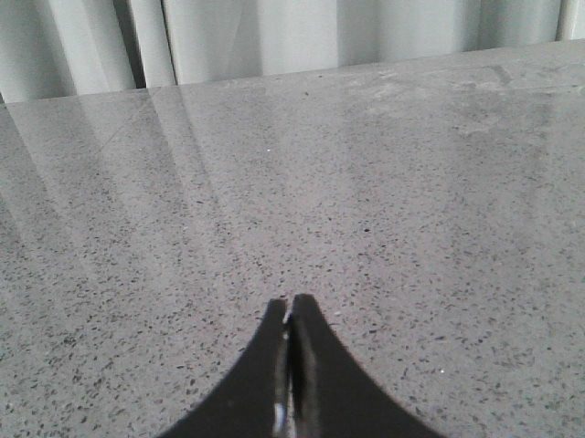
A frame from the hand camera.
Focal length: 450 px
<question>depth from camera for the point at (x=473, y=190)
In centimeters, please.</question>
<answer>The camera is 30.6 centimeters from the point at (x=473, y=190).</answer>
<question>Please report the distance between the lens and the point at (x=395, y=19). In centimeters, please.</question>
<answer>Depth: 60.5 centimeters.</answer>
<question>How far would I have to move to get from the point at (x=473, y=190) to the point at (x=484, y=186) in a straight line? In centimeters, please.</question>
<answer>Around 0.9 centimeters, point to point.</answer>
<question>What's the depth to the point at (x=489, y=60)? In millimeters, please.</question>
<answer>The camera is 570 millimeters from the point at (x=489, y=60).</answer>
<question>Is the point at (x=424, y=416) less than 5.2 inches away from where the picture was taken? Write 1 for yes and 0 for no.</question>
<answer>0</answer>
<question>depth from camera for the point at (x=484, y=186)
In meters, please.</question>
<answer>It's 0.308 meters away.</answer>
